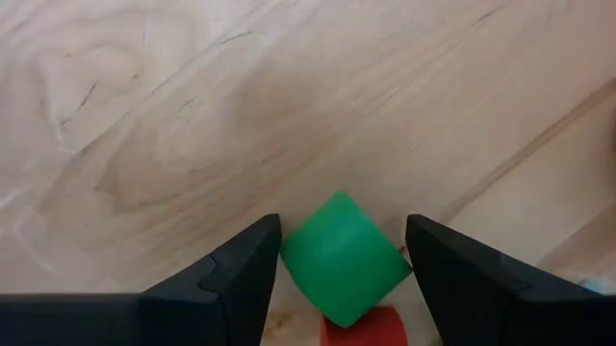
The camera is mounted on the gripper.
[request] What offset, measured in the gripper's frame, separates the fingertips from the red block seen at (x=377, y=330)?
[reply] The move is 1.4 centimetres to the right, 3.3 centimetres down and 1.2 centimetres back.
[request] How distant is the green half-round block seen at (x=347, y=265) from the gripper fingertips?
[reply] About 1.6 centimetres straight-line.
